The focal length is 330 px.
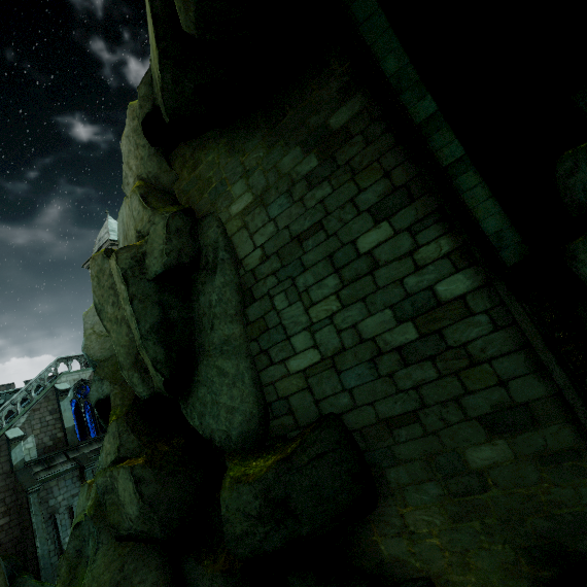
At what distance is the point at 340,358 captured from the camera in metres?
8.00

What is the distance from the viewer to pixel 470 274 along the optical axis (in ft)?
21.6

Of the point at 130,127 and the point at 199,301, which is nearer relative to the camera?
the point at 199,301

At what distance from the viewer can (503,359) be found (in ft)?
20.8

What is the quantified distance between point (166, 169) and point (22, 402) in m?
23.9

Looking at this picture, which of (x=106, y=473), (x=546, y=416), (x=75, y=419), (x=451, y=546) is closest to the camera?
(x=546, y=416)

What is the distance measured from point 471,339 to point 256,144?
24.2 ft

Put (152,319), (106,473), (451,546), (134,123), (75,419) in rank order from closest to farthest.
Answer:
(451,546) < (152,319) < (106,473) < (134,123) < (75,419)

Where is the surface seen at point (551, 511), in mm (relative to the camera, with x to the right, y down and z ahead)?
(4509, 3800, 5994)

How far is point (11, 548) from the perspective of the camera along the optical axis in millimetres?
19001

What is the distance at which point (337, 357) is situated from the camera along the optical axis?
8.04 meters

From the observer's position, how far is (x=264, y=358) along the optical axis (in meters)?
9.14

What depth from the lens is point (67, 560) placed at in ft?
37.0

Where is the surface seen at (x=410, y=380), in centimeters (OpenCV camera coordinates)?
(249, 185, 718)

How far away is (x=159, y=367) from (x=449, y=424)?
24.7 ft

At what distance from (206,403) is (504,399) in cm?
738

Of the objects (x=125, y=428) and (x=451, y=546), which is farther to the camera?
(x=125, y=428)

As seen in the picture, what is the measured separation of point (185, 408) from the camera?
32.5 ft

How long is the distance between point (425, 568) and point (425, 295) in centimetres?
565

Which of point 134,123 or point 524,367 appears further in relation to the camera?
point 134,123

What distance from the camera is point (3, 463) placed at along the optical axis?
66.4ft

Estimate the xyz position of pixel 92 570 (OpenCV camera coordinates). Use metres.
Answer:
(-6.03, 8.24, 10.05)

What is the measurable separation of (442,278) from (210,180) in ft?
24.1
